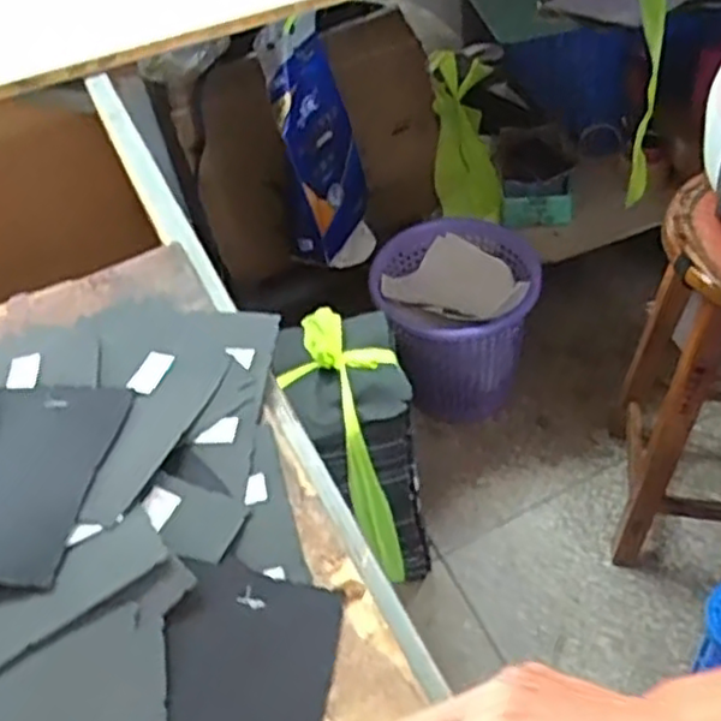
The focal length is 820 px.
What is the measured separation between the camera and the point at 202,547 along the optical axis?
497 mm

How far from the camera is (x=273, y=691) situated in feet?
1.467

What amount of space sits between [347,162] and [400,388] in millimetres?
614

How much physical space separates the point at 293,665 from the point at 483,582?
0.913 meters

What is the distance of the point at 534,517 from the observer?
1376 millimetres

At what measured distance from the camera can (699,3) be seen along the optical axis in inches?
50.88

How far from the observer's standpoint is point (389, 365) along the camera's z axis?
3.597ft

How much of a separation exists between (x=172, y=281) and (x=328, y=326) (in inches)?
16.91

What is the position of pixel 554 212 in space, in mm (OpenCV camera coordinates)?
(380, -290, 1568)

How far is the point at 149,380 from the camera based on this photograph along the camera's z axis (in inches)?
23.84

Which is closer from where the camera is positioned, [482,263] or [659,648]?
[659,648]

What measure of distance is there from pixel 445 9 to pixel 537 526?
162.9 cm

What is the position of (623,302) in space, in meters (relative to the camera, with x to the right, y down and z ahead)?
(0.543, -0.121, 1.663)

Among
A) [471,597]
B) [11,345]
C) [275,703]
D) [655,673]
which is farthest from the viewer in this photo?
[471,597]

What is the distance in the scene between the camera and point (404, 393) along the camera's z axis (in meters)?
1.037

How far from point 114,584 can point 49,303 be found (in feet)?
1.028

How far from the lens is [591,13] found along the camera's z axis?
1435mm

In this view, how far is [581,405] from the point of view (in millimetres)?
1539

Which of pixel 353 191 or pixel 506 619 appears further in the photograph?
pixel 353 191

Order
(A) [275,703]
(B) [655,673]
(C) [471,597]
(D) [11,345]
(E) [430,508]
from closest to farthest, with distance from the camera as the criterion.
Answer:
(A) [275,703] → (D) [11,345] → (B) [655,673] → (C) [471,597] → (E) [430,508]

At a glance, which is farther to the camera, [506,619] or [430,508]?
[430,508]

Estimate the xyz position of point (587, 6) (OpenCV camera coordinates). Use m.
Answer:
(0.413, -0.646, 1.440)

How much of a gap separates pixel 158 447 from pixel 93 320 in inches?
6.79
